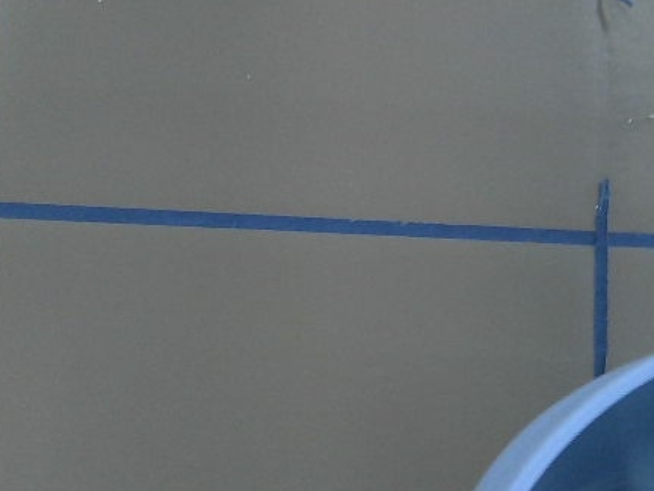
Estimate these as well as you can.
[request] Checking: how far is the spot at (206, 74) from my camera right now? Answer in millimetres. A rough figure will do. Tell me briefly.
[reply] The depth at the spot at (206, 74) is 465 millimetres.
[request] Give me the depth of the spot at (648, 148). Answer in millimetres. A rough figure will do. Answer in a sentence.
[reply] In camera coordinates, the spot at (648, 148) has a depth of 467 millimetres.
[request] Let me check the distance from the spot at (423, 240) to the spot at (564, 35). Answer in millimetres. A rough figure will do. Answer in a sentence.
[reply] The real-world distance between the spot at (423, 240) and the spot at (564, 35) is approximately 173 millimetres.
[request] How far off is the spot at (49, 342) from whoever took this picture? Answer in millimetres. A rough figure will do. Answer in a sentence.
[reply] Looking through the camera, the spot at (49, 342) is about 435 millimetres away.
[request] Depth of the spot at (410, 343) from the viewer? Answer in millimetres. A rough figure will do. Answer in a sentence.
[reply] The z-distance from the camera to the spot at (410, 343) is 443 millimetres.
